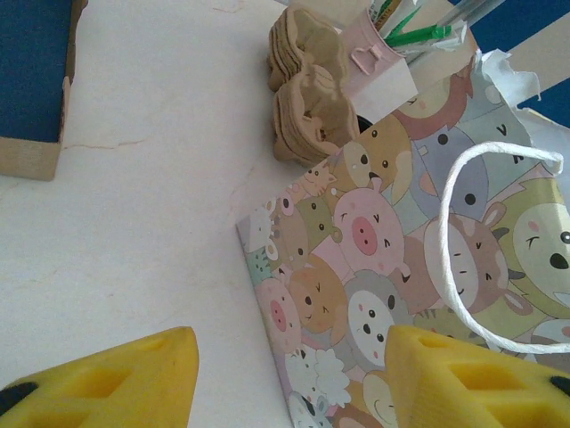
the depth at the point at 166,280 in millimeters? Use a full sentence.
The distance from the camera to the point at 166,280 is 304 millimetres.
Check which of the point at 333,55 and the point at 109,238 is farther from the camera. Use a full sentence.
Depth comparison of the point at 333,55 and the point at 109,238: the farther is the point at 333,55.
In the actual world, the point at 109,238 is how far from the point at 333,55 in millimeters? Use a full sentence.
The actual distance between the point at 109,238 and the point at 333,55 is close to 370 millimetres.
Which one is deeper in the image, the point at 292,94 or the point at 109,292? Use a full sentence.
Of the pair the point at 109,292 and the point at 292,94, the one farther out is the point at 292,94.
